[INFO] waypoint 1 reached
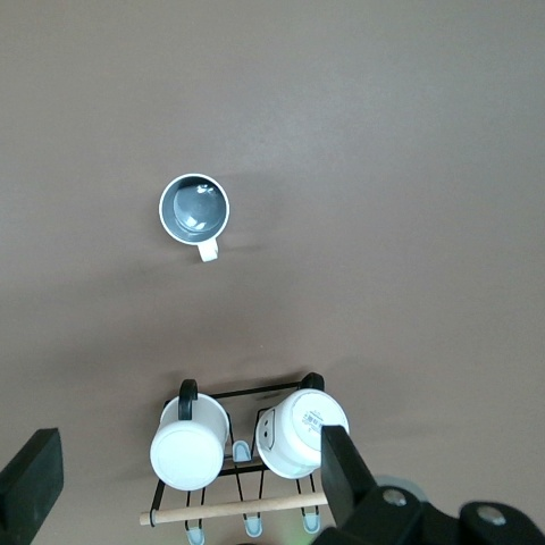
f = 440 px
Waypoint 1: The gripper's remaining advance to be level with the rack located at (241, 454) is 13.6 inches.
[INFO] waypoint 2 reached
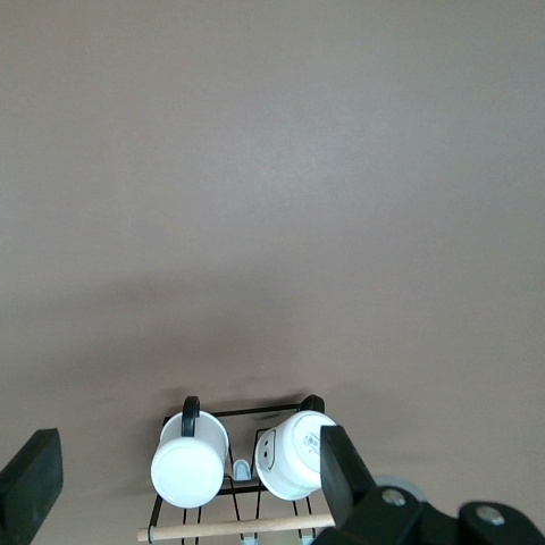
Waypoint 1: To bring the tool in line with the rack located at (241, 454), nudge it right.
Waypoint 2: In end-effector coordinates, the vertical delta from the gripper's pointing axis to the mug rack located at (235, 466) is 8.4 inches down.
